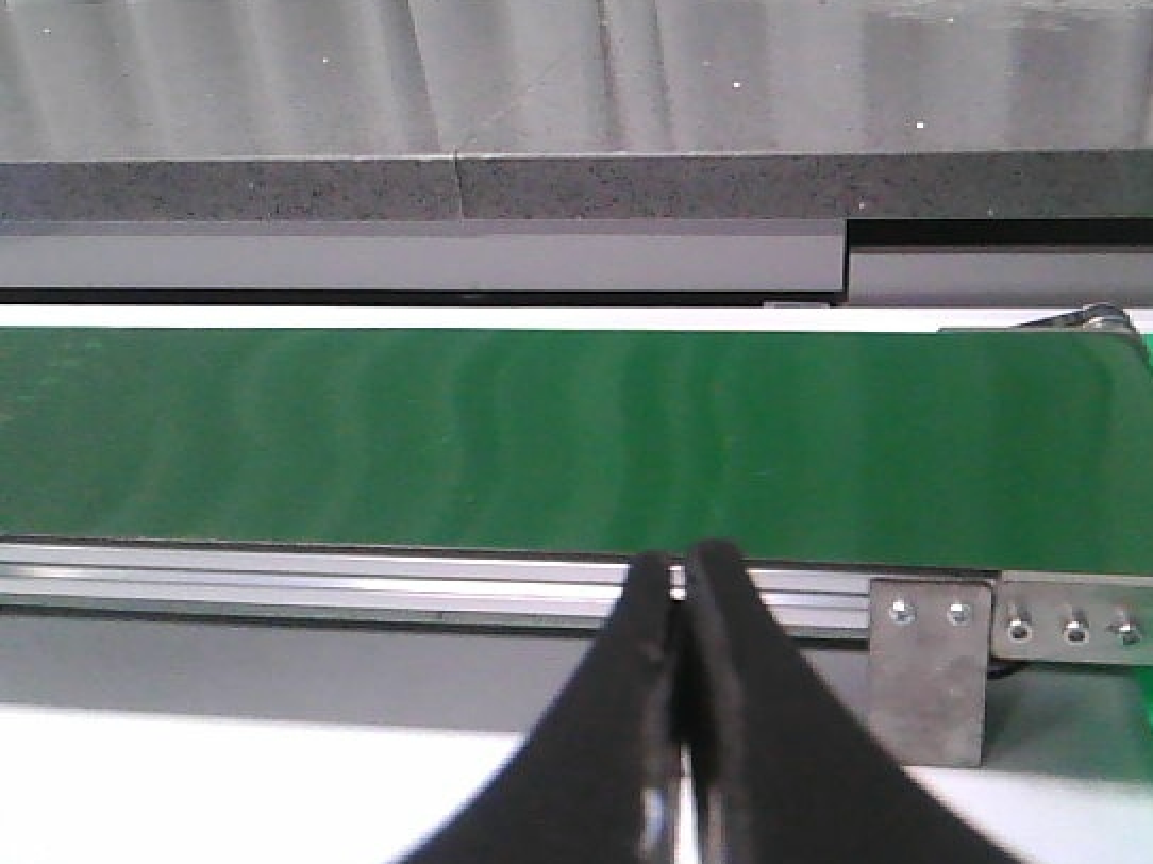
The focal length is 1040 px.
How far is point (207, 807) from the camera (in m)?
0.319
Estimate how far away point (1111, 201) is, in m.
0.555
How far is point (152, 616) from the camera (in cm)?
37.5
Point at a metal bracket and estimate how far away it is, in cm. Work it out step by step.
Location: (928, 622)
Opposite edges: (871, 668), (985, 674)
Size in pixels = √((985 - 871)² + (674 - 668)²) = 114 px
Real size ≈ 3.2 cm
Depth = focal length · real size / size in pixels = 1040 · 3.2 / 114 = 29.2 cm
